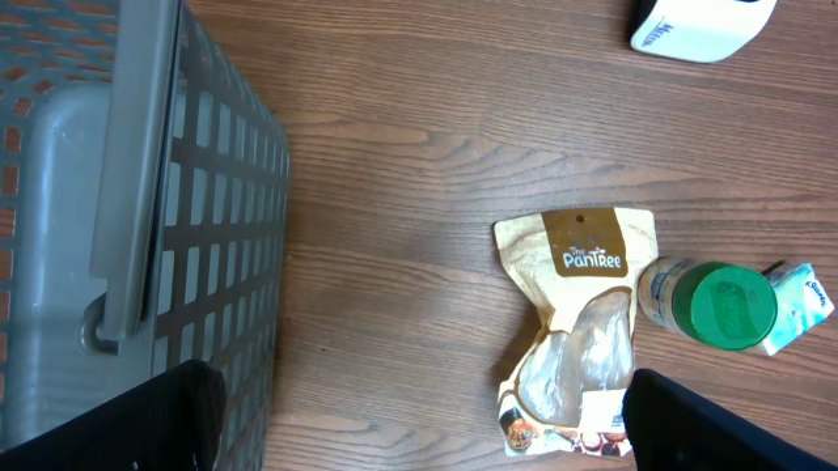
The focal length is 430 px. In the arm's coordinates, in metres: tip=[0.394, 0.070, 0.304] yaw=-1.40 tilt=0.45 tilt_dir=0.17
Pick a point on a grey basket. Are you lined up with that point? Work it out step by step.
Grey basket: at (144, 161)
Going straight down, the gripper lands at: (419, 269)
Gap right in the picture ≈ -0.084 m
Gap up in the picture ≈ 0.055 m
Picture right, in the arm's axes = (cos(yaw), sin(yaw)) = (cos(-1.40), sin(-1.40)) = (0.170, -0.985)
Picture up, in the arm's axes = (-sin(yaw), cos(yaw)) = (0.985, 0.170)
Move = gap right · picture right + gap up · picture up = -0.084 · (0.170, -0.985) + 0.055 · (0.985, 0.170) = (0.040, 0.092) m
Target = tip + move = (0.394, 0.070) + (0.040, 0.092) = (0.434, 0.162) m
Length of the move = √(0.040² + 0.092²) = 0.100 m
Lined up (within 0.02 m)? 0.100 ≥ 0.02, so no
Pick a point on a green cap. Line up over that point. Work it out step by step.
Green cap: at (726, 298)
Going straight down, the gripper lands at: (419, 269)
Gap right in the picture ≈ 0.233 m
Gap up in the picture ≈ -0.014 m
Picture right, in the arm's axes = (cos(yaw), sin(yaw)) = (cos(-1.40), sin(-1.40)) = (0.170, -0.985)
Picture up, in the arm's axes = (-sin(yaw), cos(yaw)) = (0.985, 0.170)
Move = gap right · picture right + gap up · picture up = 0.233 · (0.170, -0.985) + (-0.014) · (0.985, 0.170) = (0.026, -0.232) m
Target = tip + move = (0.394, 0.070) + (0.026, -0.232) = (0.420, -0.162) m
Length of the move = √(0.026² + (-0.232)²) = 0.233 m
Lined up already (within 0.02 m)? 0.233 ≥ 0.02, so no
